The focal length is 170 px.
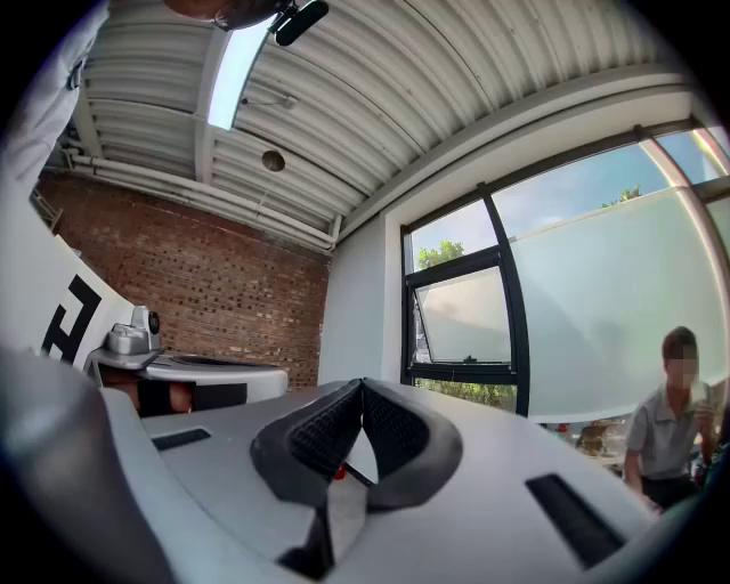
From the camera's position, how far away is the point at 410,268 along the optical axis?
1.713 metres

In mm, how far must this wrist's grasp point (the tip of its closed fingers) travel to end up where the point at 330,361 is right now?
1966

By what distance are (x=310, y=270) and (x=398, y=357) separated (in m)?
1.607

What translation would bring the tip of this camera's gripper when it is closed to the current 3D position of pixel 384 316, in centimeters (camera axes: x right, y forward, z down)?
(17.4, 130.7, 13.2)

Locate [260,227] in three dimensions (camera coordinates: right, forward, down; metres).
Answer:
(-1.290, 1.869, -0.829)

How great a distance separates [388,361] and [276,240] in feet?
6.480

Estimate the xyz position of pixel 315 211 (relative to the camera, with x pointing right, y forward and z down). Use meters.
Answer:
(-0.645, 2.081, -1.084)

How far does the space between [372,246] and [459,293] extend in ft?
3.204

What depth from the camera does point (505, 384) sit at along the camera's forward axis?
0.818 meters

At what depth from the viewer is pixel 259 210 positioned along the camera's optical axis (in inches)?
63.02

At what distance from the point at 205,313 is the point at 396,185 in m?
2.324

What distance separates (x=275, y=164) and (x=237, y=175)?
2.777 ft

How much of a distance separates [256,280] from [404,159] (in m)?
2.042

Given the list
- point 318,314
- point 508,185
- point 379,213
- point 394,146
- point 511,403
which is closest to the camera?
point 511,403

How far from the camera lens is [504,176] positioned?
3.478 ft

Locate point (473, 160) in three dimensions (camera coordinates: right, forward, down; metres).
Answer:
(0.861, 1.020, -1.060)

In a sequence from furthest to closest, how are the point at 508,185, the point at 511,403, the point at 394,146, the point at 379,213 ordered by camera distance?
the point at 379,213, the point at 394,146, the point at 508,185, the point at 511,403

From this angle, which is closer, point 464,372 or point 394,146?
point 464,372

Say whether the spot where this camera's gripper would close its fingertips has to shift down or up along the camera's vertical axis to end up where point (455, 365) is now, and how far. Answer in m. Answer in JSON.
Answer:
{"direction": "down", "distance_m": 0.461}

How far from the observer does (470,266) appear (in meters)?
1.200

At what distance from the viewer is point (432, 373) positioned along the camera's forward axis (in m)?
1.230

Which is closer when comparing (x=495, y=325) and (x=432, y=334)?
(x=495, y=325)

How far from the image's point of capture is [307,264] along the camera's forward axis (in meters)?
2.280

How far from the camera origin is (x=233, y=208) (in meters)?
1.511

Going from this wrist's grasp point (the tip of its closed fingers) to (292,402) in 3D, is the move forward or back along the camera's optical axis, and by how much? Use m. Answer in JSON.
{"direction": "back", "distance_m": 0.032}

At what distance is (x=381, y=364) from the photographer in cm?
129.5

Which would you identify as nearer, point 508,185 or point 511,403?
point 511,403
